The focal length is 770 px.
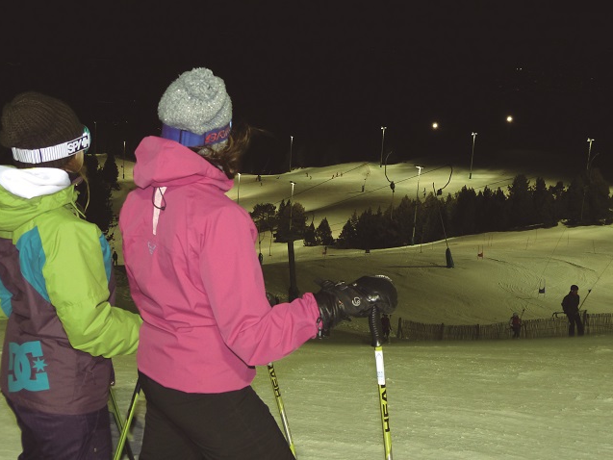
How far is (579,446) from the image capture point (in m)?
5.13

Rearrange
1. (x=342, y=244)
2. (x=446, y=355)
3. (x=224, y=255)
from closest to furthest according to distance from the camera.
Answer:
(x=224, y=255)
(x=446, y=355)
(x=342, y=244)

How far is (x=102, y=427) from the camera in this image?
2.74m

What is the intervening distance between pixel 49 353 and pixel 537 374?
6.16m

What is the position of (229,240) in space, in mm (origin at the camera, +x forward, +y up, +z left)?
(2245, -30, 226)

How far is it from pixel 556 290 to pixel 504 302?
4143 mm

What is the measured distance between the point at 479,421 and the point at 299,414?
135cm

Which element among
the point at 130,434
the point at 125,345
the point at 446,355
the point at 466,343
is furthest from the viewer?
the point at 466,343

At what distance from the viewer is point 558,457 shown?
4859mm

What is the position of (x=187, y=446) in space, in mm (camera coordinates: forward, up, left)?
(2610, -736, 407)

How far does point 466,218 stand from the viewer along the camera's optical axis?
223 ft

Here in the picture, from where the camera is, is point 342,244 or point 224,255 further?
point 342,244

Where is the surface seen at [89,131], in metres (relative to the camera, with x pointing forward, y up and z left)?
(2.90, 0.37, 0.82)

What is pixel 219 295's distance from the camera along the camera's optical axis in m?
2.25

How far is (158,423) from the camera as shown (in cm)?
260

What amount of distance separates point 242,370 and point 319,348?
8655 millimetres

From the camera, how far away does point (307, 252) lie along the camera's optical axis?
5878cm

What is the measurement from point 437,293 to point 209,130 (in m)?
30.4

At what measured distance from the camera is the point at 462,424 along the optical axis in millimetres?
5599

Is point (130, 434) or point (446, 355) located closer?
point (130, 434)

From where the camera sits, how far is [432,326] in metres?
23.3

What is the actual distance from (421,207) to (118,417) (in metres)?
65.4

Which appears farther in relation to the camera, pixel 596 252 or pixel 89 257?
pixel 596 252
